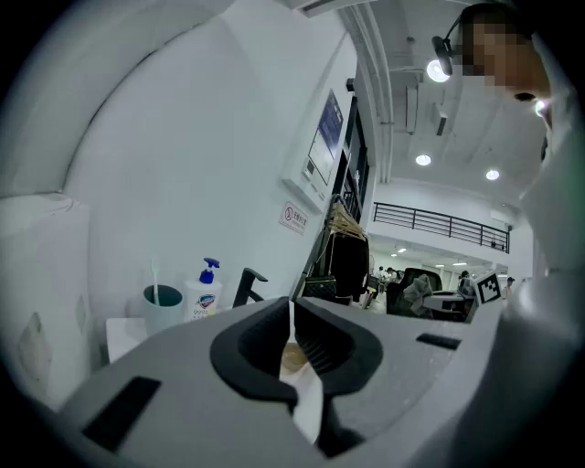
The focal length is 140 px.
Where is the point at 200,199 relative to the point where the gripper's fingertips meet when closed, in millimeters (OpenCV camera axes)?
(-247, -139, 211)

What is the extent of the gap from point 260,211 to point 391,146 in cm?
612.2

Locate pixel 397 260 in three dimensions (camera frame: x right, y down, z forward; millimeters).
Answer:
(5136, 1398, 5668)

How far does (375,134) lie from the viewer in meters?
3.61

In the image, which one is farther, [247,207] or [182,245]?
[247,207]

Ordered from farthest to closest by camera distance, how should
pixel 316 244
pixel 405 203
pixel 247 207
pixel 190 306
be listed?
1. pixel 405 203
2. pixel 316 244
3. pixel 247 207
4. pixel 190 306

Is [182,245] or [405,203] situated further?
[405,203]

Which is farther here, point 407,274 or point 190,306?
point 407,274

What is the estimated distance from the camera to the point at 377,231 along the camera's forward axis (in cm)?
581.4

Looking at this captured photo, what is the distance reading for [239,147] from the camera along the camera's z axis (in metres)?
0.38

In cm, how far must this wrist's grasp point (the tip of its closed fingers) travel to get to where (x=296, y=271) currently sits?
75.4

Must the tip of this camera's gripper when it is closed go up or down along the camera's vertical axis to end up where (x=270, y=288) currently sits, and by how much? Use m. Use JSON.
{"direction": "down", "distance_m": 0.221}

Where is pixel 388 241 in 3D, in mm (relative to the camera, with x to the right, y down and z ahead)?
(4570, 451, 5738)

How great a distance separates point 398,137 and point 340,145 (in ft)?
17.11

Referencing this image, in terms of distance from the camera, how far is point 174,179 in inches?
9.99

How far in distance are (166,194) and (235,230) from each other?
229 mm

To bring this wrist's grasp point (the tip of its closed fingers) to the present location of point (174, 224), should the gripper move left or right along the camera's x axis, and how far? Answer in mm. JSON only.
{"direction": "left", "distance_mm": 292}

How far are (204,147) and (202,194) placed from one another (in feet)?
0.41

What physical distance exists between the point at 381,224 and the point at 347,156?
198.74 inches

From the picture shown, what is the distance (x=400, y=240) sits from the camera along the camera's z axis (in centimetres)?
538.3

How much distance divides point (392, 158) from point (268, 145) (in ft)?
22.18

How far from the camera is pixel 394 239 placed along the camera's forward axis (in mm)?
5481

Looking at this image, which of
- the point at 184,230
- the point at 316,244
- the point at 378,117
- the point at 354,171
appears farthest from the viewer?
the point at 378,117

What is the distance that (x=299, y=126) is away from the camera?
596mm

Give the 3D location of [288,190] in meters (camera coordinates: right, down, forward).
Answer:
(-0.014, -0.195, 0.628)

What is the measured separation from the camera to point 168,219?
0.26 meters

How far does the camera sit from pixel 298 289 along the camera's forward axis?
0.83 m
